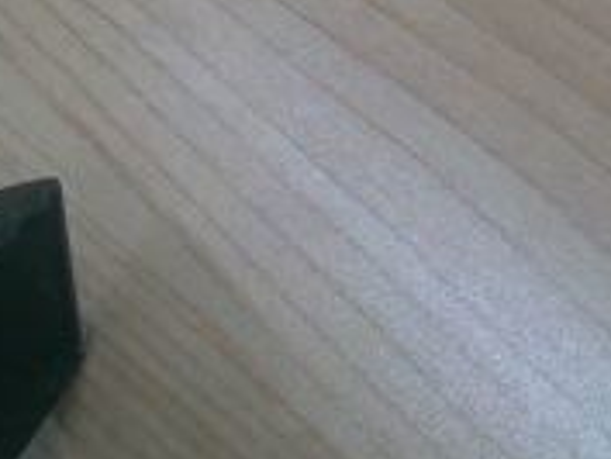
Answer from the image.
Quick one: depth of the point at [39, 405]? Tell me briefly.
About 8.0 cm.
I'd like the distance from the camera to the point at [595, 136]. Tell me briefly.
The camera is 10.5 cm from the point at [595, 136].
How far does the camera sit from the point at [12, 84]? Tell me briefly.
Somewhere near 11.6 cm.
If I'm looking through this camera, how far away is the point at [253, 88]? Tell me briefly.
11.2 cm.
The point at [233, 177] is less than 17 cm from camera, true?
Yes.
